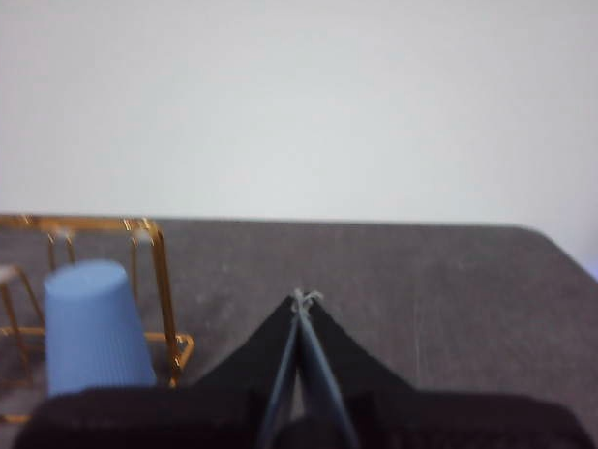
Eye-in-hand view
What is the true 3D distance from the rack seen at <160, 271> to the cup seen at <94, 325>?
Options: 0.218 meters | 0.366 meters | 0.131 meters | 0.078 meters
0.078 meters

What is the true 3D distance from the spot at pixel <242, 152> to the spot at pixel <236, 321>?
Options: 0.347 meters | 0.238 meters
0.347 meters

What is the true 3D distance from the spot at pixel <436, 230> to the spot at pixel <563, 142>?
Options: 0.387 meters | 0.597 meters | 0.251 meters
0.251 meters

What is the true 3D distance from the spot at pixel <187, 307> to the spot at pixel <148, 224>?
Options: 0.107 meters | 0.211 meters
0.211 meters

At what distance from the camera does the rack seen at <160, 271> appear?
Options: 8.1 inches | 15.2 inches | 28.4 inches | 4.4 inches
15.2 inches

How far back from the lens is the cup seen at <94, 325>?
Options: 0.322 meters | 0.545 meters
0.322 meters

